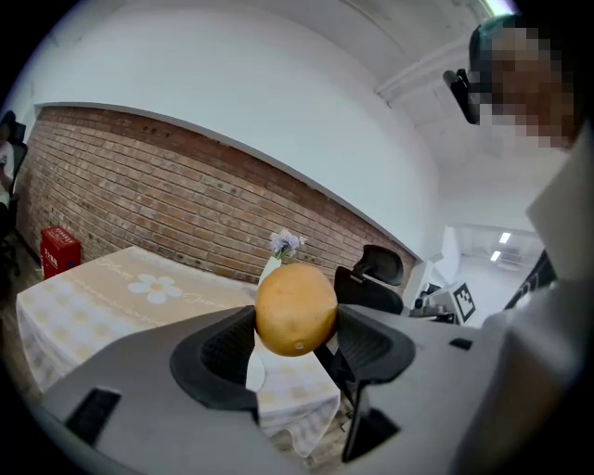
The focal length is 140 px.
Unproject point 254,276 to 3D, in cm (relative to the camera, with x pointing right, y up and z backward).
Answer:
(-28.2, -26.3, -88.0)

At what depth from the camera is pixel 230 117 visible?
569mm

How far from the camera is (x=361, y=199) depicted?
99.0cm

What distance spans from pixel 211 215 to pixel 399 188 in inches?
64.29

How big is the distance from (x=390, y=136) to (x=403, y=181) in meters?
0.477

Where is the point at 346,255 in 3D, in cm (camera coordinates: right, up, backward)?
(42.5, -16.2, -117.9)

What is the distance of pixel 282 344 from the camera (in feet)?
0.262

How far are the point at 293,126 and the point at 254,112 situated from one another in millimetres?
239

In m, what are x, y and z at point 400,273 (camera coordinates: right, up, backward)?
(0.552, -0.195, -0.645)

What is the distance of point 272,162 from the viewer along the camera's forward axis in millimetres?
757

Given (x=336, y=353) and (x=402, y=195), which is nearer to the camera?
(x=336, y=353)

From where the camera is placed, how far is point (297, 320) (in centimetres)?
8.3

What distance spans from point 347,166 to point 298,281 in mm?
1024

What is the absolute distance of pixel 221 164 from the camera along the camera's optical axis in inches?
28.03

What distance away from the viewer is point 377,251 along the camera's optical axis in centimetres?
77.1

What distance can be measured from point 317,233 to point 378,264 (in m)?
0.468

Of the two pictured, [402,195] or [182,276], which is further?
[402,195]

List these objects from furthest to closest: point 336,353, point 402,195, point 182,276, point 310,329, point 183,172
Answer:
point 402,195 → point 336,353 → point 183,172 → point 182,276 → point 310,329

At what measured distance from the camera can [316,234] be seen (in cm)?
102.8

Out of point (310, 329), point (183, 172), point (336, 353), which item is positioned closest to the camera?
point (310, 329)

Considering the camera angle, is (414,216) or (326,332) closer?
(326,332)

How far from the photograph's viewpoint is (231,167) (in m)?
0.738

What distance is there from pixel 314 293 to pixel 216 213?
2.713 ft
